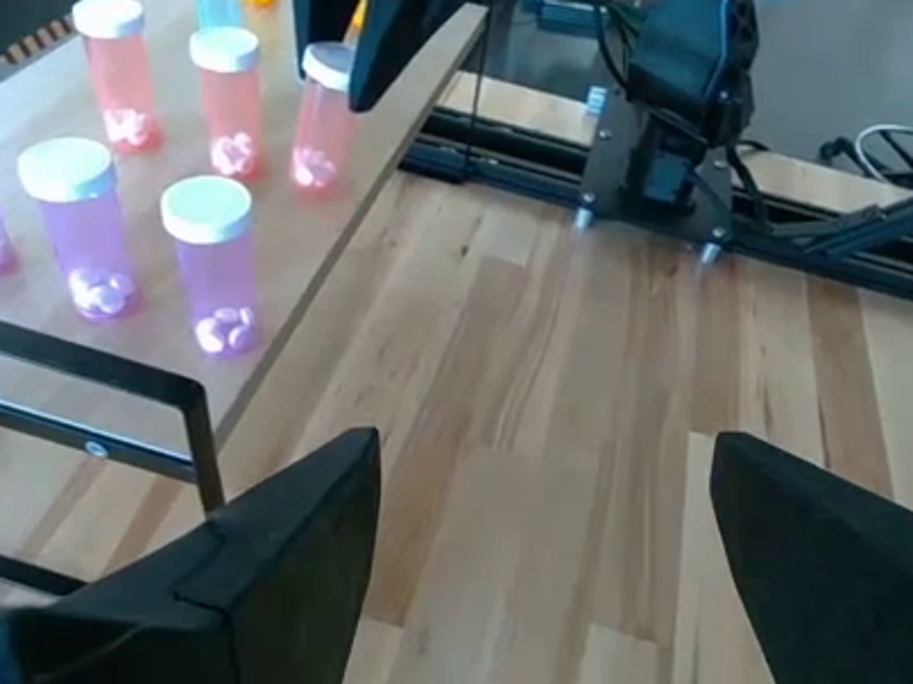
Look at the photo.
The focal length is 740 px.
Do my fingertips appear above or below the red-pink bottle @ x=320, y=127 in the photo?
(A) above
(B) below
B
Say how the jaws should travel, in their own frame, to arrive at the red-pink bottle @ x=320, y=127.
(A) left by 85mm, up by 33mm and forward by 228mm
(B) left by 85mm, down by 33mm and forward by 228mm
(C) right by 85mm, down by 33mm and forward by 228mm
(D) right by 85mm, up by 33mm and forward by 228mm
A
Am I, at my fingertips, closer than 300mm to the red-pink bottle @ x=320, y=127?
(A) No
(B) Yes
B
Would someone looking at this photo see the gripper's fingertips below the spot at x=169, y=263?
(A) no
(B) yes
B
